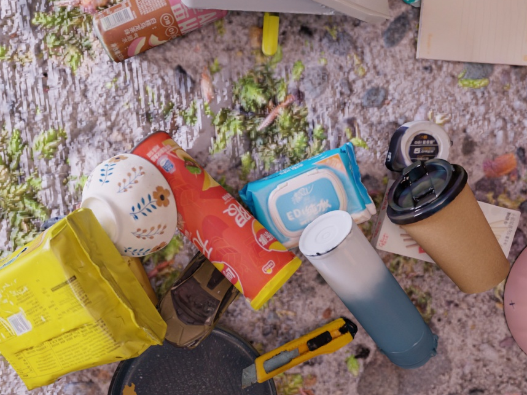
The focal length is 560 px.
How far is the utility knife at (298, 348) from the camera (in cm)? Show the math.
Opposite edges: (241, 381), (356, 325)
Physical span across the line of sight ~ 14.8 cm
Span in the image = sqrt((356 - 241)**2 + (381 - 325)**2) = 128 px
Depth = focal length * physical span / span in the image = 560 * 14.8 / 128 = 64.8 cm
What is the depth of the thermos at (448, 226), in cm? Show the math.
Opposite edges: (402, 168), (508, 273)
Physical span across the line of sight ~ 16.3 cm
Span in the image = sqrt((508 - 402)**2 + (273 - 168)**2) = 149 px
Depth = focal length * physical span / span in the image = 560 * 16.3 / 149 = 61.3 cm
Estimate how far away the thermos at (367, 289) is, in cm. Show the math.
Opposite edges: (314, 219), (428, 360)
Physical span across the line of sight ~ 20.2 cm
Span in the image = sqrt((428 - 314)**2 + (360 - 219)**2) = 181 px
Depth = focal length * physical span / span in the image = 560 * 20.2 / 181 = 62.5 cm
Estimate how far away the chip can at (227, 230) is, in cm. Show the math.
Opposite edges: (137, 144), (280, 287)
Physical span across the line of sight ~ 22.1 cm
Span in the image = sqrt((280 - 137)**2 + (287 - 144)**2) = 202 px
Depth = focal length * physical span / span in the image = 560 * 22.1 / 202 = 61.3 cm
